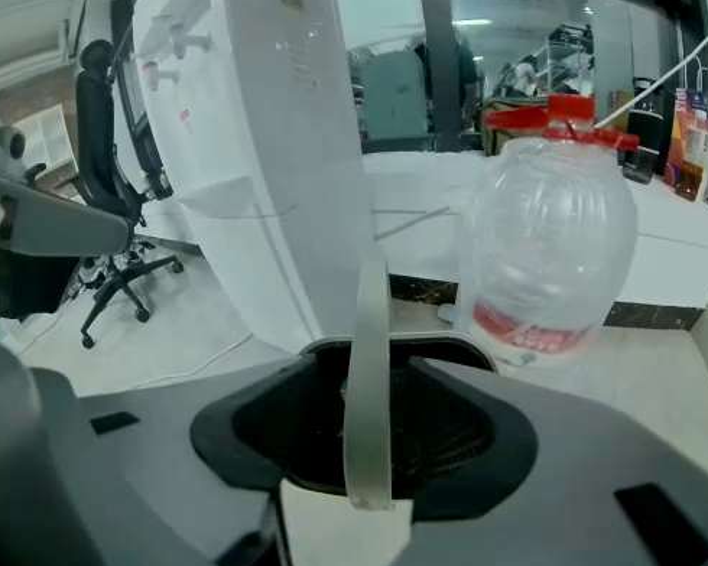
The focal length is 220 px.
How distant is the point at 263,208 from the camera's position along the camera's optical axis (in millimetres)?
257

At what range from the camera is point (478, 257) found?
10.01 inches

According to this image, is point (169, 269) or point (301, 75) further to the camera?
point (169, 269)

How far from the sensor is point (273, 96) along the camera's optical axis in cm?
19.4

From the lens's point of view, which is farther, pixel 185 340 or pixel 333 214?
pixel 185 340

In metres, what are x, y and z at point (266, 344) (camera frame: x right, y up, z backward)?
(-0.254, -0.184, -0.618)

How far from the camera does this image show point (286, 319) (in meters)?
0.427

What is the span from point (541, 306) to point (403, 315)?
42.2 centimetres

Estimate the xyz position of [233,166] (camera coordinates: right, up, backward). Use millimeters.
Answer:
(-164, 150, -244)

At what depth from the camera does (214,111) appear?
21.3cm

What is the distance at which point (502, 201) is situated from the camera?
0.216 metres

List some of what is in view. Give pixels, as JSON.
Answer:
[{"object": "handle", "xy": [369, 299]}]

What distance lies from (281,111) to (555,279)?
1.258 feet

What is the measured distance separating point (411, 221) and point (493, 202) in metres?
0.270

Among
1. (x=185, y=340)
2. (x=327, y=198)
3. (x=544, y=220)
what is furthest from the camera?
(x=185, y=340)

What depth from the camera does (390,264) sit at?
23.42 inches

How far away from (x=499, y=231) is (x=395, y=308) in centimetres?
44.6

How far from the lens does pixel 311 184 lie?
29.5cm
